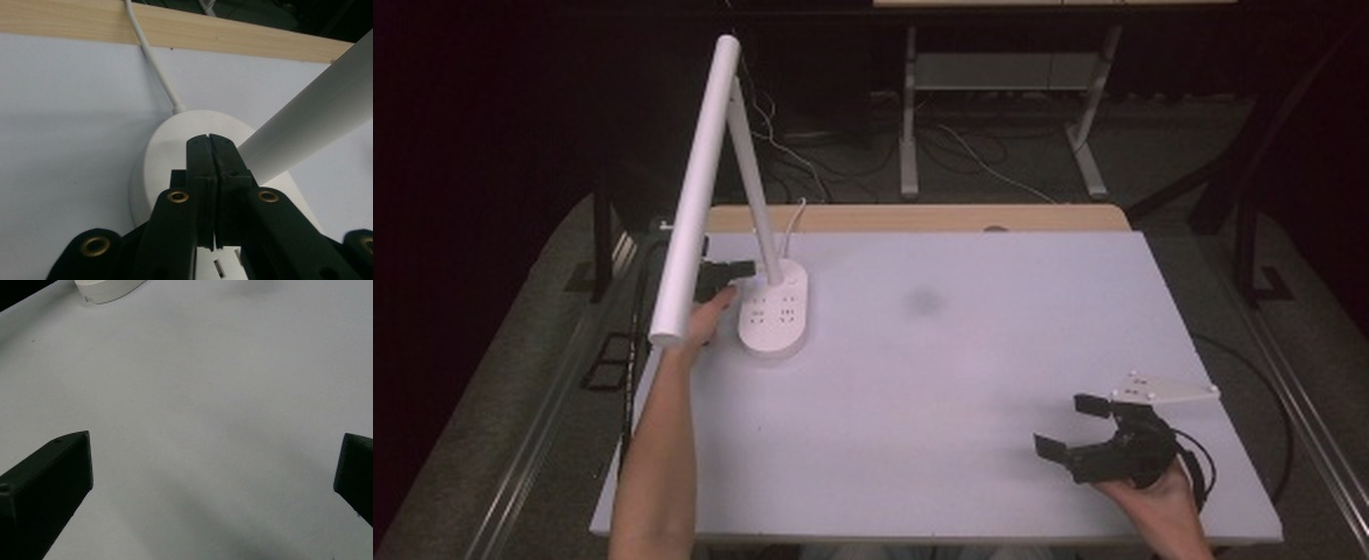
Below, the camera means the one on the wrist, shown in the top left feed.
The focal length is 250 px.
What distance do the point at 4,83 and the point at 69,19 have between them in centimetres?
11.3

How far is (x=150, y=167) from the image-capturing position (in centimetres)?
12.8

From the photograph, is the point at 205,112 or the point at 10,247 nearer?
the point at 10,247

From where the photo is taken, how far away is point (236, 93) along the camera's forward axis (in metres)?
0.24

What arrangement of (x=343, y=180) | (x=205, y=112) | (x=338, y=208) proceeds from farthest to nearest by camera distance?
(x=343, y=180) → (x=338, y=208) → (x=205, y=112)

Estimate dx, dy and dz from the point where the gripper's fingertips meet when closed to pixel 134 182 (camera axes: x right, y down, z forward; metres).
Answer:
(-0.037, 0.016, 0.024)

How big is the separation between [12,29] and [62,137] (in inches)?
4.76

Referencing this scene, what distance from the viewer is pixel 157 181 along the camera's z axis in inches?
4.92

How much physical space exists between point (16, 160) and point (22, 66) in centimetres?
6.7

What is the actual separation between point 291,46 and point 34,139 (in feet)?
1.28

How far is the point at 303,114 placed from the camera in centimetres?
9.0

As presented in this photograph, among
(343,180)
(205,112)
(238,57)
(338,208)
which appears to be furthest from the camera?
(238,57)

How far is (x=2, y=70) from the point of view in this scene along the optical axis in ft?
0.51

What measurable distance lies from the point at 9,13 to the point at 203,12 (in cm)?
178.4

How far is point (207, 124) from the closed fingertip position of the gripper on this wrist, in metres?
0.05

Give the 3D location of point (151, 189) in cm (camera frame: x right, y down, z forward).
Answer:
(-1.7, 2.4, 12.2)

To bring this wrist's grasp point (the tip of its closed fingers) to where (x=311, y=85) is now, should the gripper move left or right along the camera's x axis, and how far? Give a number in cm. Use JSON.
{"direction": "right", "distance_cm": 3.5}

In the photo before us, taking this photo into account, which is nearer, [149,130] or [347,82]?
[347,82]

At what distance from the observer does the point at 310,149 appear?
9.7cm

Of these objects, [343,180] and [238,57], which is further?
[238,57]

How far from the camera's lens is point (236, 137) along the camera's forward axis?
6.43 inches

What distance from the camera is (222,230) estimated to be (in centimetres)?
7.8

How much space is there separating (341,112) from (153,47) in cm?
18.0

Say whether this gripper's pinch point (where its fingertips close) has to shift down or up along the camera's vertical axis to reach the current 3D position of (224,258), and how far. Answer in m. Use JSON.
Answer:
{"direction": "down", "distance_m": 0.046}

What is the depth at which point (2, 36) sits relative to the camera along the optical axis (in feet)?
0.55

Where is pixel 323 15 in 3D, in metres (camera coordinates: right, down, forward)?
(0.758, -0.687, 1.396)

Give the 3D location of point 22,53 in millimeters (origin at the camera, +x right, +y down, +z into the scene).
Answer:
(-110, -58, 167)
